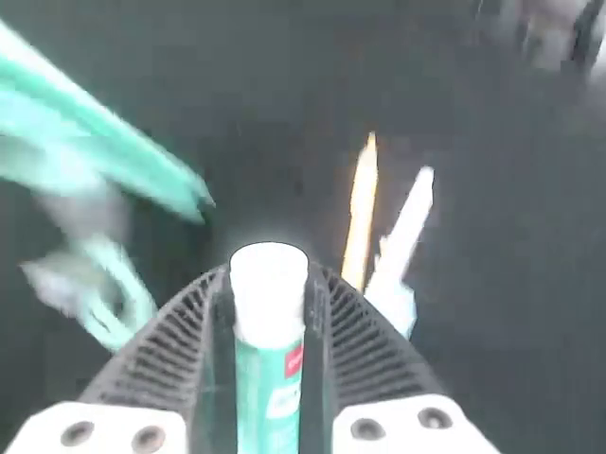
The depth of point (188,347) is 4 inches.
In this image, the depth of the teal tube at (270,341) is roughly 5 inches.
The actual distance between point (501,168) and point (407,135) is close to 3 inches.
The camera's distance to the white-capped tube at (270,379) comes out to 5 inches.
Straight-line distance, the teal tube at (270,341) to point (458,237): 9 inches.
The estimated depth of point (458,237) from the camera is 12 inches.
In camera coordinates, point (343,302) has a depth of 5 inches.
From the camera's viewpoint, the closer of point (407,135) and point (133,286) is point (133,286).
